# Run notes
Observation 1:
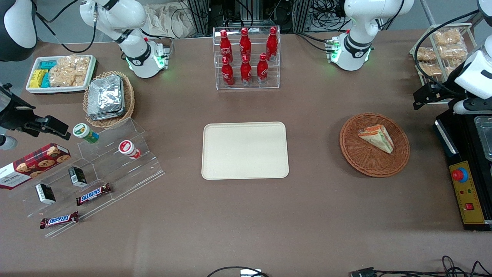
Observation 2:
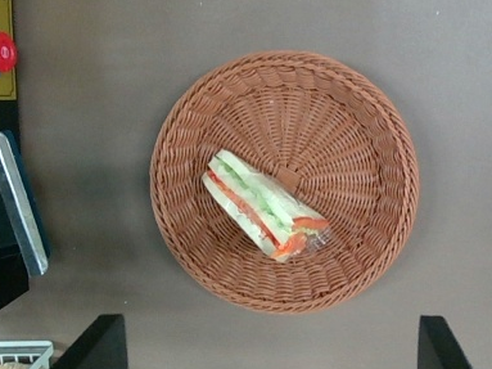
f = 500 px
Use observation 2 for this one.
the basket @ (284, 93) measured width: 291mm
